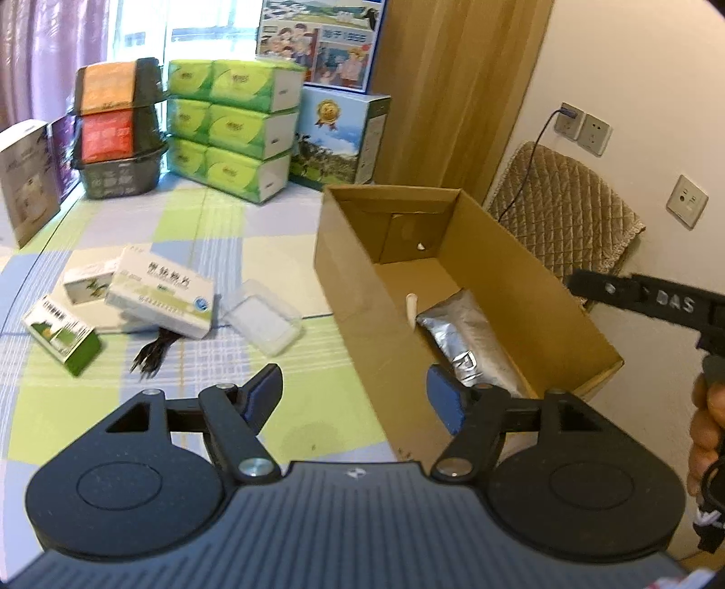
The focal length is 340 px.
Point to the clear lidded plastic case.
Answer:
(263, 317)

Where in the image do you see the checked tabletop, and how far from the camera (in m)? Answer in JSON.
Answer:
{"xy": [272, 254], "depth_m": 0.485}

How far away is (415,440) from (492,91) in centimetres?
88.7

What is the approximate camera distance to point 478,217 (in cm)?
44.6

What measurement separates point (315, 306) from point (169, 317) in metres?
0.182

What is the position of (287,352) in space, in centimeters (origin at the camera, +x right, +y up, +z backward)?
(-7.6, -6.9, -36.6)

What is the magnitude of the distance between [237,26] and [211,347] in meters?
1.642

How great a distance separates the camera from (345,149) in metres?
0.581

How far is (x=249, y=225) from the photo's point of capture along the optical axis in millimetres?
526

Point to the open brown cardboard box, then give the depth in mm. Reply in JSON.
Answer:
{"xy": [535, 290], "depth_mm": 369}

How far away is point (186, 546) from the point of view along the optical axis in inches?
1.43

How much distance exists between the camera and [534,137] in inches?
31.51

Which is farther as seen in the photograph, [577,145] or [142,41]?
[142,41]

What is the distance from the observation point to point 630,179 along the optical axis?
0.557 meters

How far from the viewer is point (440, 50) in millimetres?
634

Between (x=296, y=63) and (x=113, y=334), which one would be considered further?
(x=296, y=63)

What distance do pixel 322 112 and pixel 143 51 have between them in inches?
52.13

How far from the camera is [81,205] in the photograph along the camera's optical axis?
0.477 metres

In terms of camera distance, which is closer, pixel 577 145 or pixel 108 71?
pixel 108 71

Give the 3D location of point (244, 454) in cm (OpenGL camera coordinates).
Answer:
(-2.4, -3.5, -6.4)
